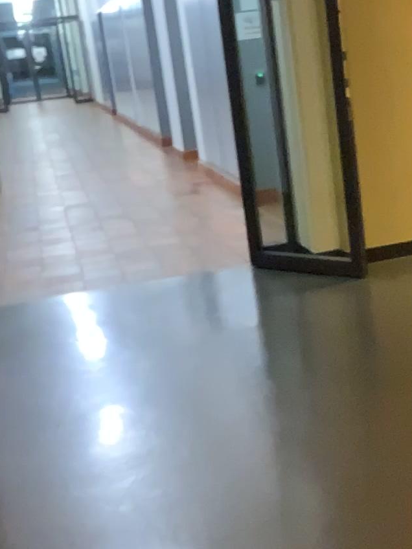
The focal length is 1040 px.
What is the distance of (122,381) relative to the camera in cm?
449

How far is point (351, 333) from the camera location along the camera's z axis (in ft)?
15.5

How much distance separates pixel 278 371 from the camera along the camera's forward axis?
4.35 m

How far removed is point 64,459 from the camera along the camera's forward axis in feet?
12.3

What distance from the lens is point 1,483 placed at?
143 inches
